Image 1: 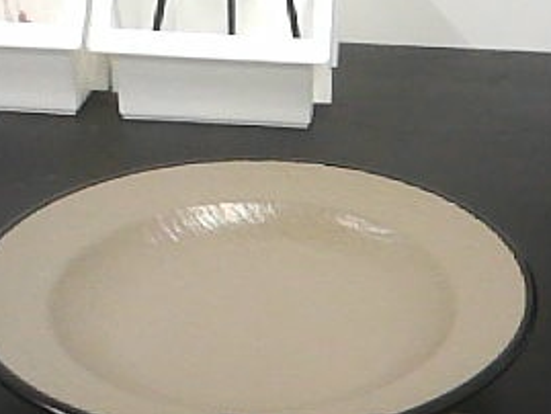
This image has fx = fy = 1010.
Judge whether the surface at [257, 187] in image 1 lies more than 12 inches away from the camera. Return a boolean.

True

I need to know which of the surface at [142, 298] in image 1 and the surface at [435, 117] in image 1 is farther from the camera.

The surface at [435, 117] in image 1.

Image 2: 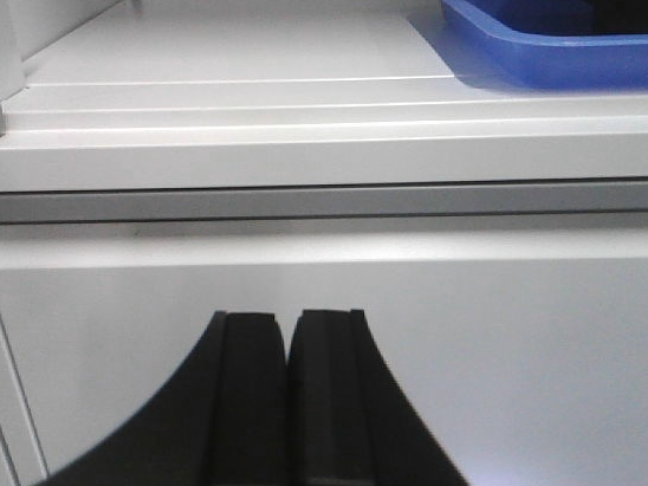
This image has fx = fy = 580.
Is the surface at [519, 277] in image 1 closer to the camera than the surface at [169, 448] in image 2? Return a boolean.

False

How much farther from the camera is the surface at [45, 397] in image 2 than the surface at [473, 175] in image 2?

2.6 inches.

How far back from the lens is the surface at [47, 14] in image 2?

17.4 inches.

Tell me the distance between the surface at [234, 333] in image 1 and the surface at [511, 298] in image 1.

4.4 inches.

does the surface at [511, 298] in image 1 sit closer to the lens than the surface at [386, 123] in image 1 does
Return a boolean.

True

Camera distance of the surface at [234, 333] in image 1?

16.3 inches.

